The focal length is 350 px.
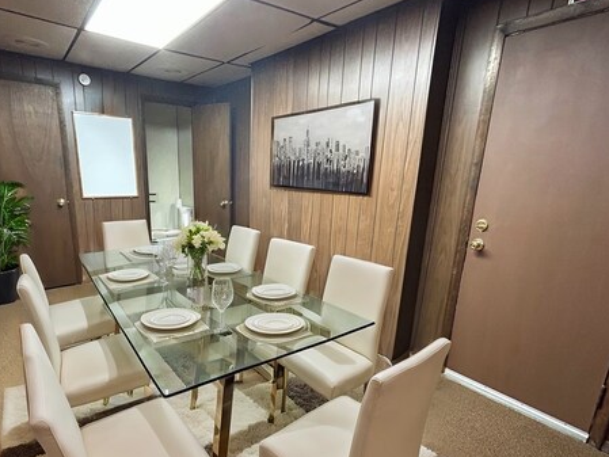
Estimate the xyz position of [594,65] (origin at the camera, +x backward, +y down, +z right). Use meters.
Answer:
(-1.93, -0.74, 1.35)

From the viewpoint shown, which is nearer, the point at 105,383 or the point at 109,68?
the point at 105,383

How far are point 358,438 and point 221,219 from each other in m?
3.71

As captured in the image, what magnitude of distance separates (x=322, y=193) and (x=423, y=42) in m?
1.17

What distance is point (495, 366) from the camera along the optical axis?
7.27 feet

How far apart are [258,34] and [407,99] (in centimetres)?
126

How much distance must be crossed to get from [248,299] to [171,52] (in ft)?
8.32

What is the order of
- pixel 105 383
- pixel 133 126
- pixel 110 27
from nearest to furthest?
pixel 105 383 → pixel 110 27 → pixel 133 126

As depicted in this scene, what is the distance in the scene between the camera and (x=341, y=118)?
108 inches

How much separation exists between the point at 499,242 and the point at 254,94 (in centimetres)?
252

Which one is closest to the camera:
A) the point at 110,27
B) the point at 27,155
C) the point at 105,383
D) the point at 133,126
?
the point at 105,383

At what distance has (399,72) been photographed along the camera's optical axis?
7.92ft

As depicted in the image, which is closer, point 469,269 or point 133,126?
point 469,269

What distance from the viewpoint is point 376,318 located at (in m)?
1.75

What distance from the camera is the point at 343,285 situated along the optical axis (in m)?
1.96

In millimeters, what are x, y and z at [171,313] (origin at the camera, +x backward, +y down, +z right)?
(-1487, 386, -599)

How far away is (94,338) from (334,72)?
8.10 feet

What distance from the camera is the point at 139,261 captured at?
7.81 ft

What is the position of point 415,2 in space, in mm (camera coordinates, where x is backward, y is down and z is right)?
(-2320, -1299, 623)

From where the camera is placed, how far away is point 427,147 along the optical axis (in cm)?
237

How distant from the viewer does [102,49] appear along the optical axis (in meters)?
3.12

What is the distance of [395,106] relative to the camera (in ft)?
8.00

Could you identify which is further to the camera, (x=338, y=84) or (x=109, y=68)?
(x=109, y=68)
